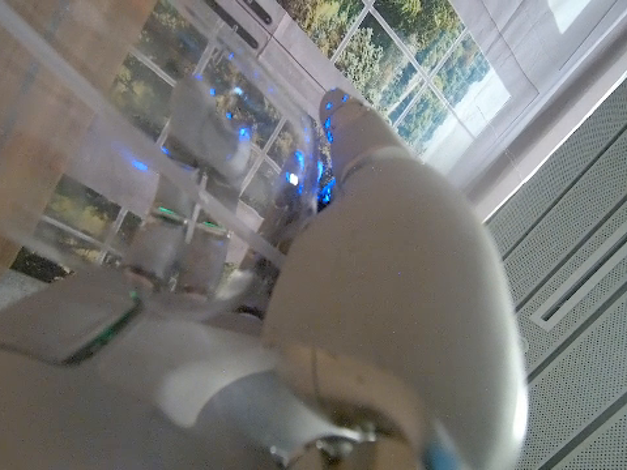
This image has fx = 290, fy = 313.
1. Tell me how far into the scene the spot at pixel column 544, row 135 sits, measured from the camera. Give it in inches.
30.5in.
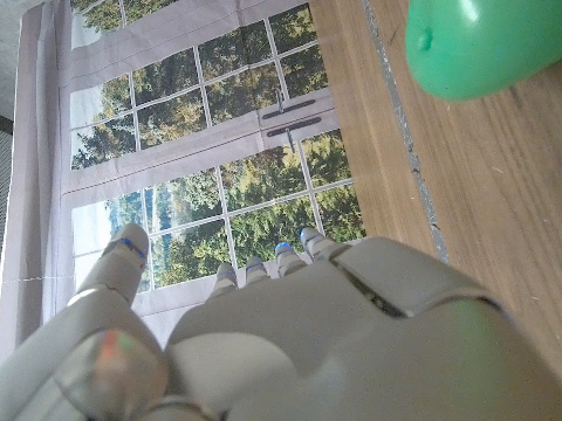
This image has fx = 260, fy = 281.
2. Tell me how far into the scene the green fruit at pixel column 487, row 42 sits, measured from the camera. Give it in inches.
4.5in.
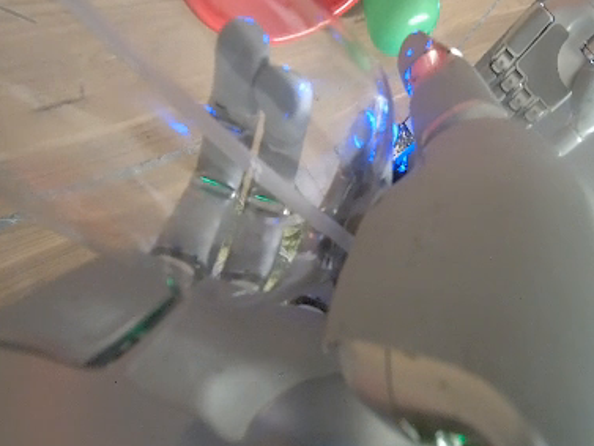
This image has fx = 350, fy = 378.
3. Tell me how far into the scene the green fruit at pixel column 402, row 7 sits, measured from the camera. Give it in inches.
11.9in.
